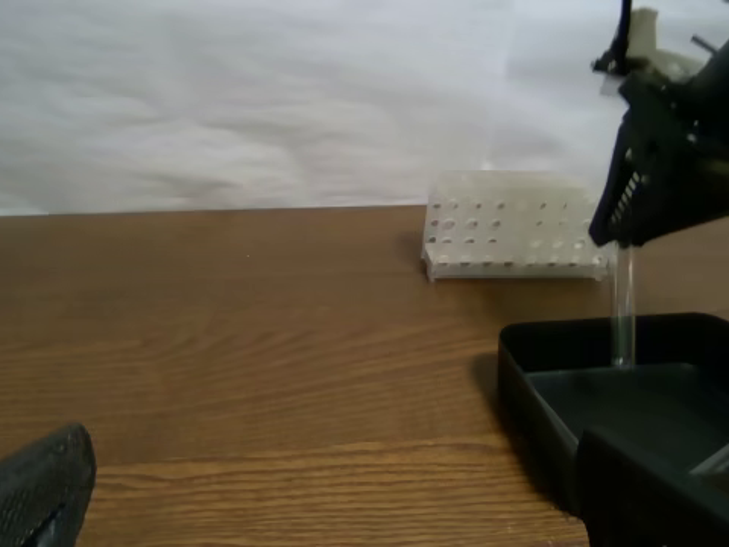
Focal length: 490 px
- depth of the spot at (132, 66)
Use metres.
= 0.517
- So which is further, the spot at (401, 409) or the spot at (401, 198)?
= spot at (401, 198)
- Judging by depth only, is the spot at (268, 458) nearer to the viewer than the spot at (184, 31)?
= Yes.
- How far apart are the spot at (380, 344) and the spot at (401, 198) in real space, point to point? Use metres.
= 0.299
